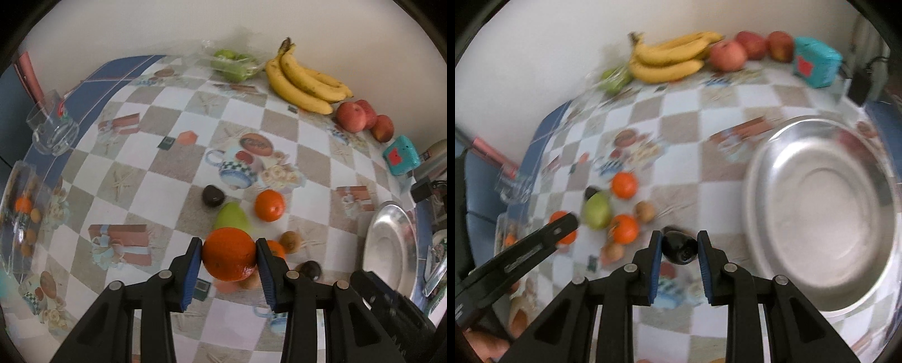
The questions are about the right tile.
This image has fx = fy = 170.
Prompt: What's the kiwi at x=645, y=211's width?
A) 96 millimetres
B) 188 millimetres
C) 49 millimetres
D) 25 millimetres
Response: D

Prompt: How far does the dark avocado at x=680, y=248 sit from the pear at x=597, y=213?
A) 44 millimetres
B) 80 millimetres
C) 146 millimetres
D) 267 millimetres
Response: C

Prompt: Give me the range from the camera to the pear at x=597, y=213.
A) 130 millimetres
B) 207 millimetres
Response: B

